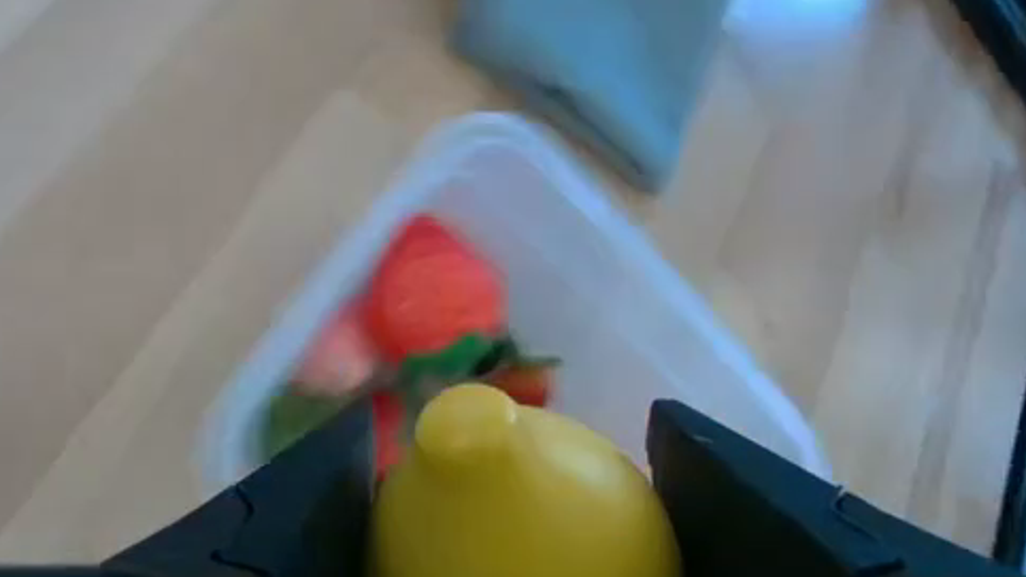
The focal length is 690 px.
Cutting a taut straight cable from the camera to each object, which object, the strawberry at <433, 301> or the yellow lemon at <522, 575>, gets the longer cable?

the strawberry

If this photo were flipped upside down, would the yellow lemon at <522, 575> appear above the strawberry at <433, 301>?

yes

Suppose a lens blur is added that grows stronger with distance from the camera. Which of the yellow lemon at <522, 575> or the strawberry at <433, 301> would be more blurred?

the strawberry

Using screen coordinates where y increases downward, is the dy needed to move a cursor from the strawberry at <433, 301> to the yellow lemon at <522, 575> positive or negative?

positive

